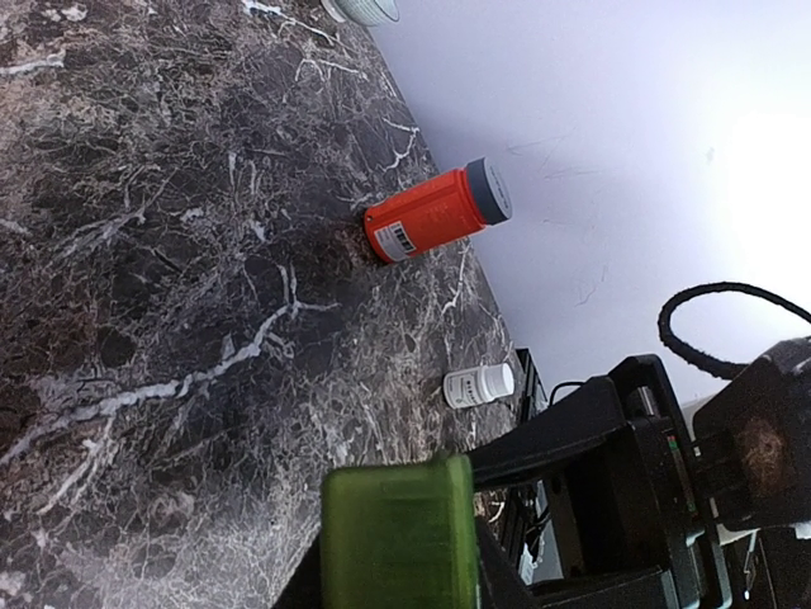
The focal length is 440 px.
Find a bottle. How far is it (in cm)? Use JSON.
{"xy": [469, 387], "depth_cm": 37.6}
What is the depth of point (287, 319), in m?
0.238
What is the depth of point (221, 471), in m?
0.171
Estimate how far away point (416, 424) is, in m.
0.331
